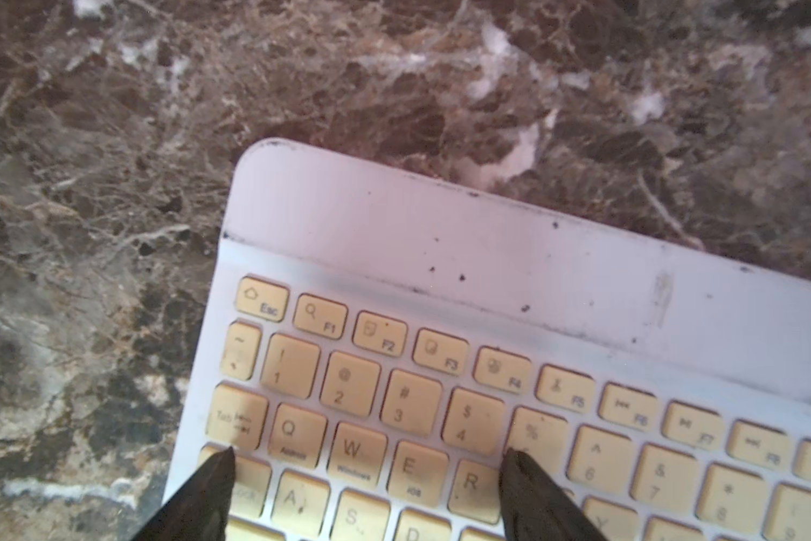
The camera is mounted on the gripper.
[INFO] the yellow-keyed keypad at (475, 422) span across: 0.6 inches
